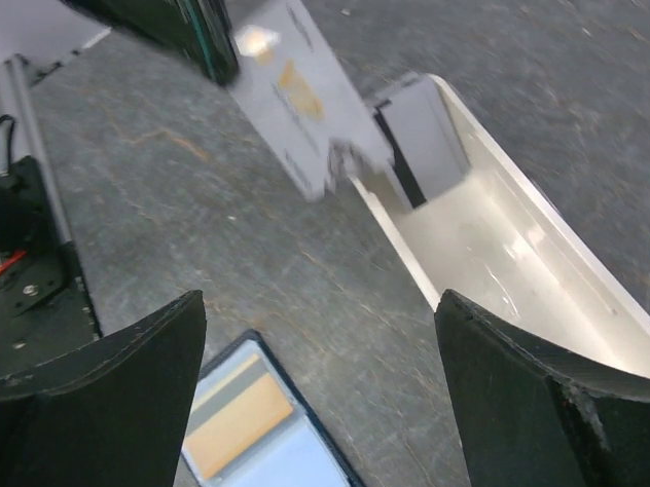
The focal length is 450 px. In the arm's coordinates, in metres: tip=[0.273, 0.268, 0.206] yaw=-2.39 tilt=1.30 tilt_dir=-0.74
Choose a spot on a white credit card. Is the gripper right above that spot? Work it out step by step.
White credit card: at (295, 95)
Spot straight below the gripper: (396, 373)
Gap right in the picture ≈ -0.013 m
Gap up in the picture ≈ 0.097 m
Picture right, in the arm's axes = (cos(yaw), sin(yaw)) = (cos(-2.39), sin(-2.39)) = (-0.731, -0.683)
Picture up, in the arm's axes = (-sin(yaw), cos(yaw)) = (0.683, -0.731)
Move = gap right × picture right + gap up × picture up = -0.013 × (-0.731, -0.683) + 0.097 × (0.683, -0.731) = (0.076, -0.062) m
Goal = tip + move = (0.273, 0.268) + (0.076, -0.062) = (0.349, 0.206) m
Length of the move = √(0.076² + (-0.062)²) = 0.098 m
Lined up (within 0.02 m)? 0.098 ≥ 0.02, so no
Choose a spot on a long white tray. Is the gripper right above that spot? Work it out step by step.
Long white tray: at (489, 246)
Spot straight below the gripper: (396, 373)
Gap right in the picture ≈ 0.078 m
Gap up in the picture ≈ 0.090 m
Picture right, in the arm's axes = (cos(yaw), sin(yaw)) = (cos(-2.39), sin(-2.39)) = (-0.731, -0.683)
Picture up, in the arm's axes = (-sin(yaw), cos(yaw)) = (0.683, -0.731)
Move = gap right × picture right + gap up × picture up = 0.078 × (-0.731, -0.683) + 0.090 × (0.683, -0.731) = (0.004, -0.119) m
Goal = tip + move = (0.273, 0.268) + (0.004, -0.119) = (0.277, 0.149) m
Length of the move = √(0.004² + (-0.119)²) = 0.119 m
Lined up (within 0.02 m)? 0.119 ≥ 0.02, so no
